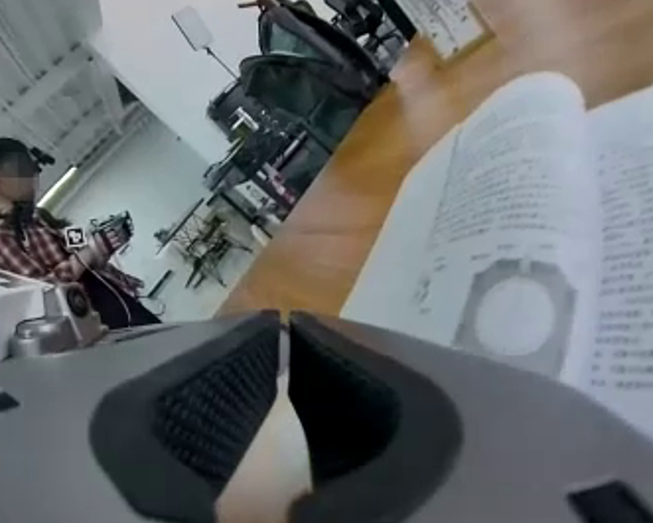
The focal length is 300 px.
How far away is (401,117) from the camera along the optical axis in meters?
0.41

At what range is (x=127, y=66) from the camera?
210.8 cm

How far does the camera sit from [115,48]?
1995 millimetres

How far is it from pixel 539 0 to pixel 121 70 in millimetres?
3304

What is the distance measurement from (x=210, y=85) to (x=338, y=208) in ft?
10.30

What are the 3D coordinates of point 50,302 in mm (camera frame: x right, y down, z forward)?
(-148, 34, 129)

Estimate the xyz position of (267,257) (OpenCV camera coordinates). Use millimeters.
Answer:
(-90, -4, 462)

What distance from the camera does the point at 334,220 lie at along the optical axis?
377mm

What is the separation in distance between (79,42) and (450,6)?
11.755 feet

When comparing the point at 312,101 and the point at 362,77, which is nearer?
the point at 362,77

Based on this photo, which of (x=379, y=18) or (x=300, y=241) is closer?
(x=300, y=241)

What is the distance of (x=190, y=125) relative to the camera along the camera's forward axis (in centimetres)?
259.8

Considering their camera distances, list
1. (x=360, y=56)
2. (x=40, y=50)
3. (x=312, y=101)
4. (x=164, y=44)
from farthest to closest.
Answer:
(x=164, y=44) → (x=40, y=50) → (x=312, y=101) → (x=360, y=56)

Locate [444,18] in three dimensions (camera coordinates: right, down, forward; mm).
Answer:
(199, -353, 348)

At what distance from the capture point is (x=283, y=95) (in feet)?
2.60

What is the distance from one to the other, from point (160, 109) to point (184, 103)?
10.35 inches

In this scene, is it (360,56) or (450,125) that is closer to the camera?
(450,125)

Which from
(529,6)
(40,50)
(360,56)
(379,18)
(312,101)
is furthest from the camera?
(379,18)

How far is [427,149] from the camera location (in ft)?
1.02

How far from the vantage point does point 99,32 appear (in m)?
1.85

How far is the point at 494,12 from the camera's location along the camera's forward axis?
1.192 ft

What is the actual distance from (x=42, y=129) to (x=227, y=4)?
297.0cm

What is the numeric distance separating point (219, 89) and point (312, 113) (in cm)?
254.8
